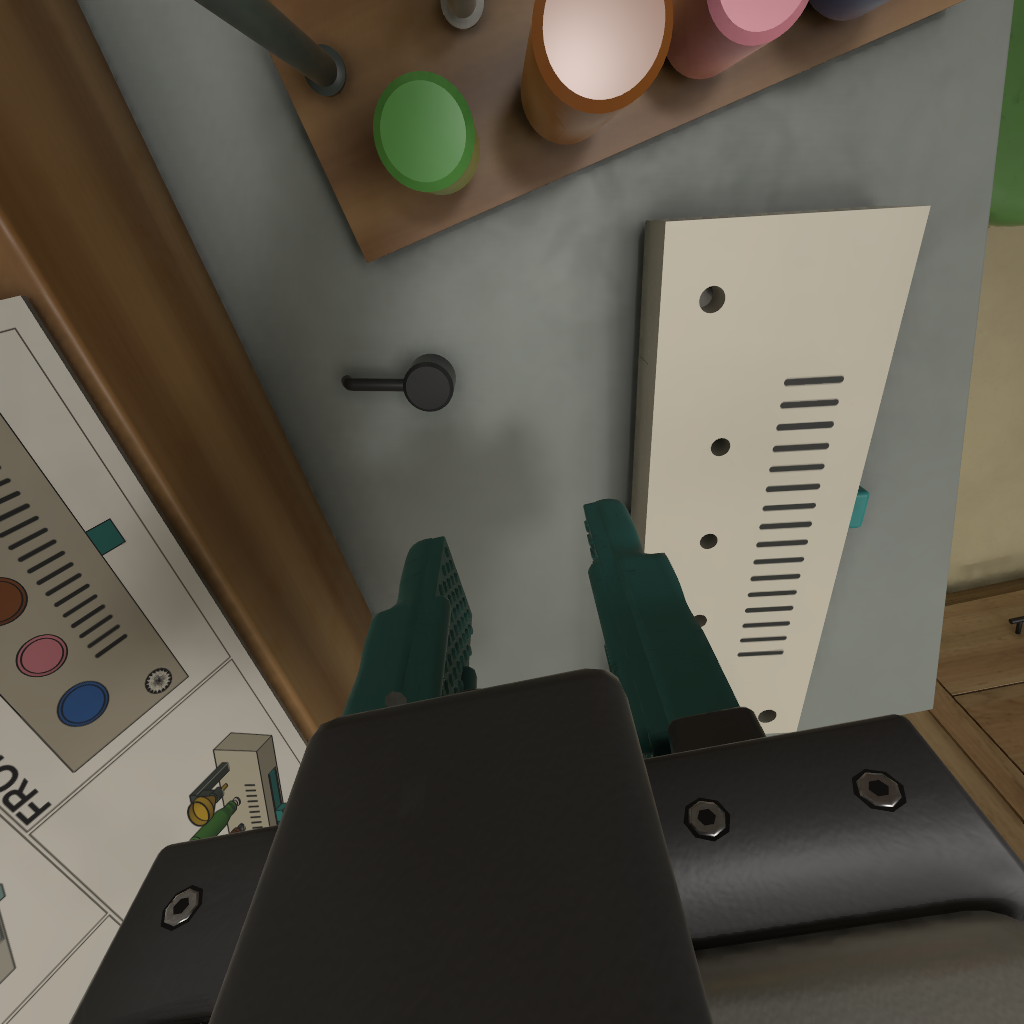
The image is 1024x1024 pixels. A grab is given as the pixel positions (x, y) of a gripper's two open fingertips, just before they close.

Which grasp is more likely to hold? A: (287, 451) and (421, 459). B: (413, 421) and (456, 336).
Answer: B

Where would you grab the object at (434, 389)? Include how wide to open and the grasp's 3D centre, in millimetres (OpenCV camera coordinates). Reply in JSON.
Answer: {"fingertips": [[407, 345], [422, 415]], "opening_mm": 41, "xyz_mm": [-56, -75, 330]}

